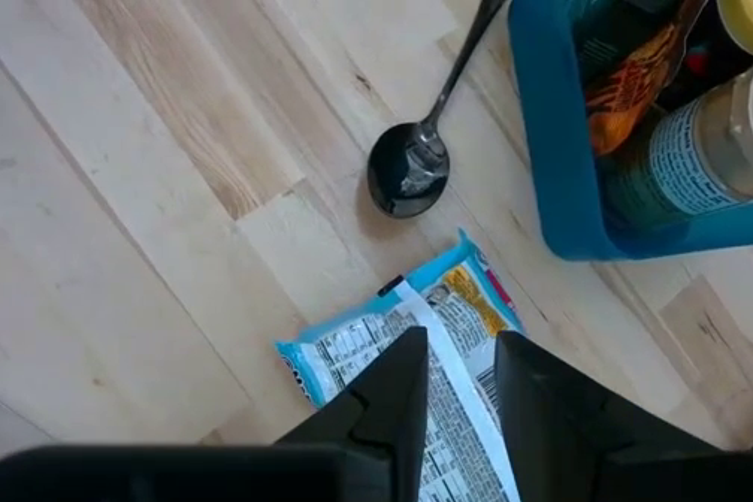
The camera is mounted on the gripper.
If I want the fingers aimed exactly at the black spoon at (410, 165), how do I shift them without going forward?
Left 15 mm, then up 17 mm

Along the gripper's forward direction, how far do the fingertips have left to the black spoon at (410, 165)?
155 mm

